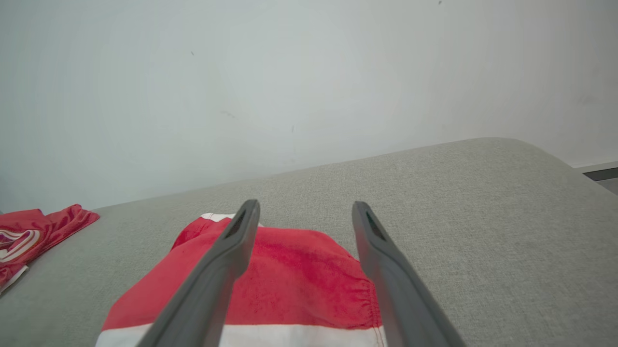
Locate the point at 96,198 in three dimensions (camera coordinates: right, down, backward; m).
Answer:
(-0.820, 0.022, -0.892)

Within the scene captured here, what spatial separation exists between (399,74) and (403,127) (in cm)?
13.1

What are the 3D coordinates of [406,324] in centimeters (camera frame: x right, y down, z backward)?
(2.6, 3.5, -6.2)

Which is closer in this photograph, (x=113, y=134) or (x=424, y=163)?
(x=424, y=163)

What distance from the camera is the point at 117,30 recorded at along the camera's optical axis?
563mm

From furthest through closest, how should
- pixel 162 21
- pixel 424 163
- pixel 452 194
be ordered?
1. pixel 162 21
2. pixel 424 163
3. pixel 452 194

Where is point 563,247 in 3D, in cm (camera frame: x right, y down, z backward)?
(21.1, 4.6, -18.7)

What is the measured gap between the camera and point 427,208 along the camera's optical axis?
0.26m

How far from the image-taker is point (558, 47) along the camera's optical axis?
0.48 m

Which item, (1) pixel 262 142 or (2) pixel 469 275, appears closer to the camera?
(2) pixel 469 275

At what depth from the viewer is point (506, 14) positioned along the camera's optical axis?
0.46m

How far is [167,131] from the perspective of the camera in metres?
0.70

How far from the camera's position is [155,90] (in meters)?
0.64

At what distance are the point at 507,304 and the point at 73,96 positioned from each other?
1044 millimetres

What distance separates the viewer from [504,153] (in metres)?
0.32

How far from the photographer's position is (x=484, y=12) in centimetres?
46.6

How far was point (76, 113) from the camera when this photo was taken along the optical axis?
0.70 metres

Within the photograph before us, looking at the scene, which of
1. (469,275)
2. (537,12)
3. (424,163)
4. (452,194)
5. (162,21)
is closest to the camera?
(469,275)

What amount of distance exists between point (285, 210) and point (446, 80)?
506 mm

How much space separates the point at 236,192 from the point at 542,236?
0.40 metres

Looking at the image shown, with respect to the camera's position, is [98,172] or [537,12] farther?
[98,172]

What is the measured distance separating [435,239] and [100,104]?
36.00 inches

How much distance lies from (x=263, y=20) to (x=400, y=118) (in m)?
0.40
